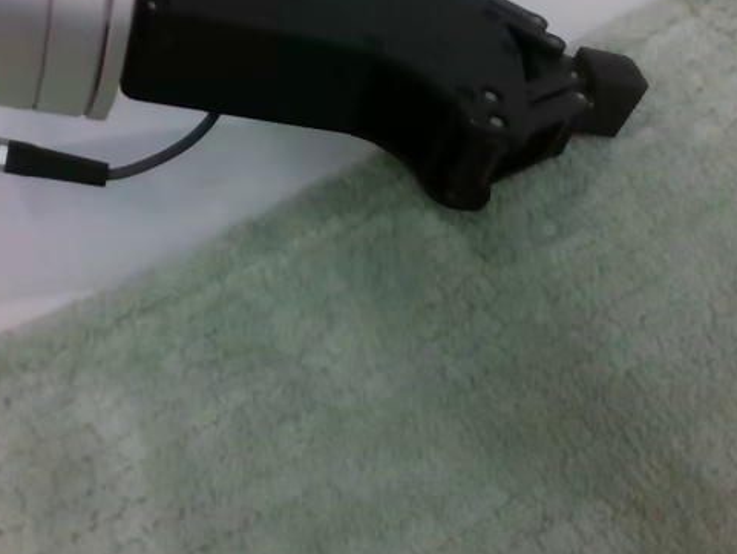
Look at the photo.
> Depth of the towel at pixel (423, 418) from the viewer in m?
0.228 m
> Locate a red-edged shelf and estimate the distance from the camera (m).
No red-edged shelf in view
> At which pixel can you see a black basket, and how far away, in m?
No black basket in this image
